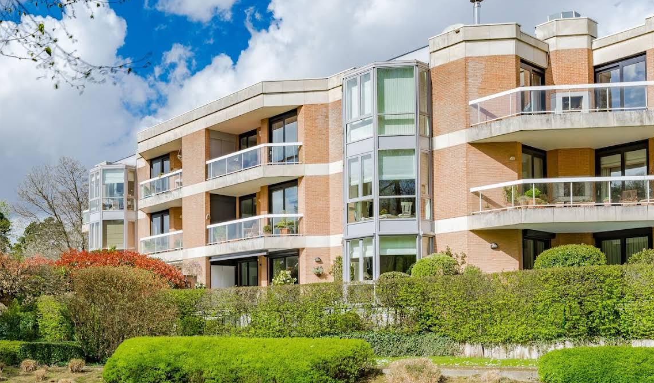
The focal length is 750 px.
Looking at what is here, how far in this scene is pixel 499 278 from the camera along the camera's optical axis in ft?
59.3

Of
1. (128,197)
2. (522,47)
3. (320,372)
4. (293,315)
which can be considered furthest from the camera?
(128,197)

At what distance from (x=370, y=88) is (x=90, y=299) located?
1181 centimetres

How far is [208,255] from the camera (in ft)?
108

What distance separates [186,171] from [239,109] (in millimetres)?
4978

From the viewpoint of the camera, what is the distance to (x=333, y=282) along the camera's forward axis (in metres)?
21.1

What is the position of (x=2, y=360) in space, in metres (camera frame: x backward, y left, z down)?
(-22.12, 9.56, 4.99)

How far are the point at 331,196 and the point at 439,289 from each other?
10.9 metres

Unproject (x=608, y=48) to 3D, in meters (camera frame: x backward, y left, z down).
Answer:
(-25.62, -9.58, -4.87)

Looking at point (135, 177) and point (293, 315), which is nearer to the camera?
point (293, 315)

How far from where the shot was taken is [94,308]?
70.9ft

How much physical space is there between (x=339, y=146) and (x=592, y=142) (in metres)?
9.27

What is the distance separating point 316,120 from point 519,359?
15011 mm

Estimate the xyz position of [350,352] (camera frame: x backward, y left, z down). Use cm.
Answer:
(-1630, -52, 351)

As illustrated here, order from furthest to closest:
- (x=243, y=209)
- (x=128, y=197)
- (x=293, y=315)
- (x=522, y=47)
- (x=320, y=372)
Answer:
(x=128, y=197), (x=243, y=209), (x=522, y=47), (x=293, y=315), (x=320, y=372)

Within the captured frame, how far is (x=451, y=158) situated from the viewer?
83.3 ft

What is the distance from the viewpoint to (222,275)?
111 ft

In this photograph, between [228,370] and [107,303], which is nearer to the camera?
[228,370]

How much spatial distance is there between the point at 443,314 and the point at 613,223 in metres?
7.63

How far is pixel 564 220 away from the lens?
2283 centimetres

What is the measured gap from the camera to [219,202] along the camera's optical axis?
113 ft

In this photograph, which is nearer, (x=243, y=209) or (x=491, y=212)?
(x=491, y=212)

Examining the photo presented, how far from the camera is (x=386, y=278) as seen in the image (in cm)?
2003
